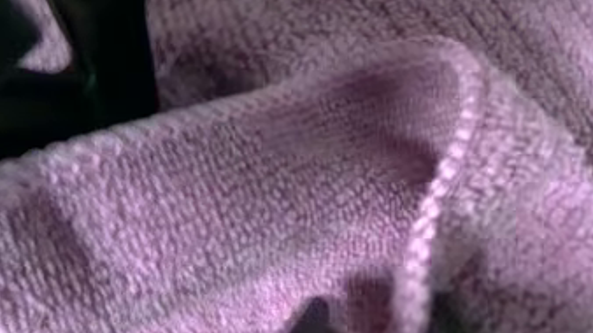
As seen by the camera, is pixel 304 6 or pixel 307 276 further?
pixel 304 6

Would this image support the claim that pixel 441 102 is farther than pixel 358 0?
No

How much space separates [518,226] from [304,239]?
0.039m

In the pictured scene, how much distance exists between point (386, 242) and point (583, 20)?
0.072 m

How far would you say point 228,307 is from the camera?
0.347ft

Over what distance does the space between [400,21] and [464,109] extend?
0.040 metres

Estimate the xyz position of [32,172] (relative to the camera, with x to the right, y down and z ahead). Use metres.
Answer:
(-0.037, 0.001, 0.085)

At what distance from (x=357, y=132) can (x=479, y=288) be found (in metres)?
0.036

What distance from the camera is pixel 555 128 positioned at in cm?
10.2

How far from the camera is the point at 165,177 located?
9.2 centimetres

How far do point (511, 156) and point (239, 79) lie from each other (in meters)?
0.063

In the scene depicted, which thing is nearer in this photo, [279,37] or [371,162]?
[371,162]

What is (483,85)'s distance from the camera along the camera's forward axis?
0.095 meters

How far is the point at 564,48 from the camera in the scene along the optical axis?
122 millimetres

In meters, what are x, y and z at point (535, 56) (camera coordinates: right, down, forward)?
(0.054, -0.025, 0.122)

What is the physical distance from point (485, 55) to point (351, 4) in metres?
0.033

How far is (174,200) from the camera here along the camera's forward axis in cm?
9.3

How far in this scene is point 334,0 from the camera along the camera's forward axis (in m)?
0.130

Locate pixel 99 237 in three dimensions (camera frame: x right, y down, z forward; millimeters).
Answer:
(-29, 10, 90)

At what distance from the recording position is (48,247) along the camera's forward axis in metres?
0.087

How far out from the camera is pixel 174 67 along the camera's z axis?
0.431 feet
